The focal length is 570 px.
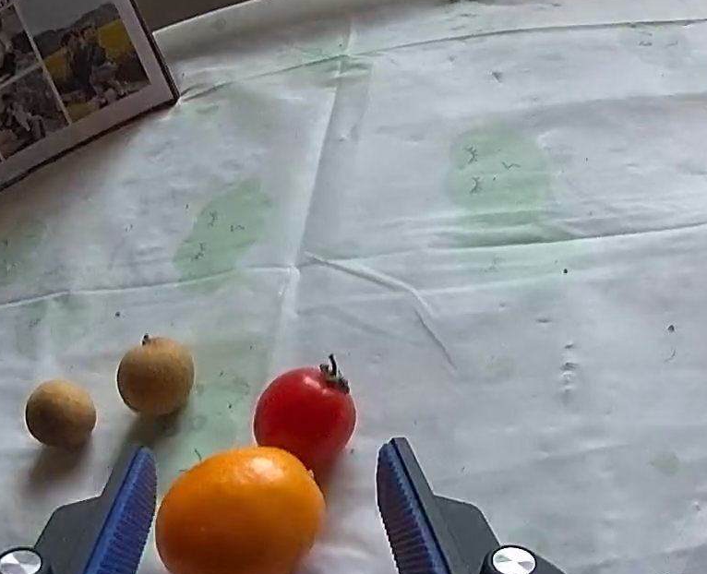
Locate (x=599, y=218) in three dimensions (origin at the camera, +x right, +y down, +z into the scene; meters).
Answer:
(0.094, -0.026, 0.201)

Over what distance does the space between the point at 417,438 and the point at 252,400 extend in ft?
0.191

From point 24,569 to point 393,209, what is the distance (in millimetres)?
194

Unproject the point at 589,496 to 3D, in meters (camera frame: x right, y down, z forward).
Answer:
(0.064, 0.054, 0.134)

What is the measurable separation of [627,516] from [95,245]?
267mm

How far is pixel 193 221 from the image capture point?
10.55 inches

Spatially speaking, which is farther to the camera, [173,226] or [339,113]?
[339,113]

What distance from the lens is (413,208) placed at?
230 millimetres

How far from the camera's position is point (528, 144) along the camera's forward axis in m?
0.241

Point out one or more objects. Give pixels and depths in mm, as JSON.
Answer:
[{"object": "orange", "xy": [241, 521], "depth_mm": 122}, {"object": "tomato", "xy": [305, 416], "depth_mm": 151}]

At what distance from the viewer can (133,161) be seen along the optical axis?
1.084 feet

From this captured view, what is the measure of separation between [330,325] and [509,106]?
150 millimetres

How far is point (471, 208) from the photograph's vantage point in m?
0.222

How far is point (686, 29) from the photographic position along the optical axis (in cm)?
28.5

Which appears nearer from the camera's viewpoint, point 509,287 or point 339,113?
point 509,287

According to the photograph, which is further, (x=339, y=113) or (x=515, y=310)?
(x=339, y=113)

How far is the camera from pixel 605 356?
161 millimetres

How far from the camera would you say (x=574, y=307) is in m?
0.177
